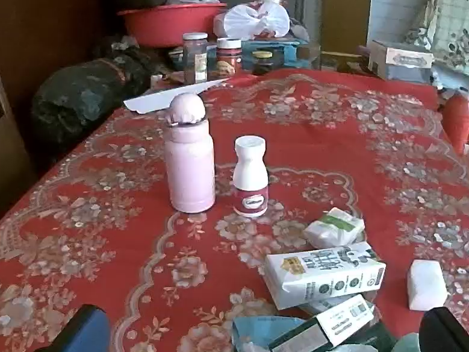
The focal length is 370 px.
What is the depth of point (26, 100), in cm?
100.7
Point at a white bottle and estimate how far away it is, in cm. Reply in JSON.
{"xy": [251, 178], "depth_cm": 49.3}
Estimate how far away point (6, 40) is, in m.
0.89
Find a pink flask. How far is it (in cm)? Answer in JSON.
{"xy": [187, 143], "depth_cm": 46.9}
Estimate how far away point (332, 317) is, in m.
0.27
